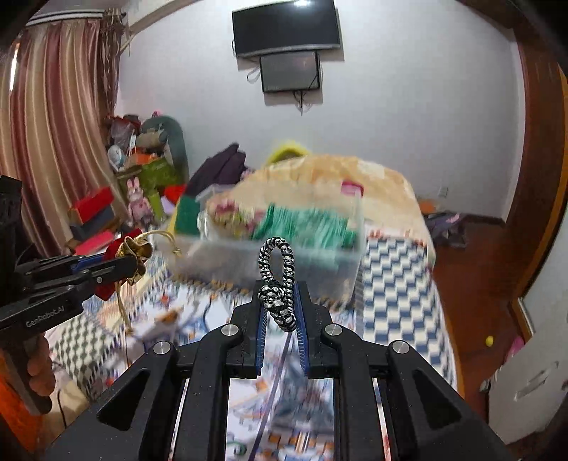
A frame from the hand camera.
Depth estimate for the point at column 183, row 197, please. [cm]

Somewhere near 28.2 cm.

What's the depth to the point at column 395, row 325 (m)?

0.194 m, roughly.

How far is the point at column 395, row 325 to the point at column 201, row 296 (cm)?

Estimated: 23.3 cm.

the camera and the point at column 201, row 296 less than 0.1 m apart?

no

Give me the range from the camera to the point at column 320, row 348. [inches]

2.7 in from the camera.

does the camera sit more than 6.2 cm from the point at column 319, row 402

yes

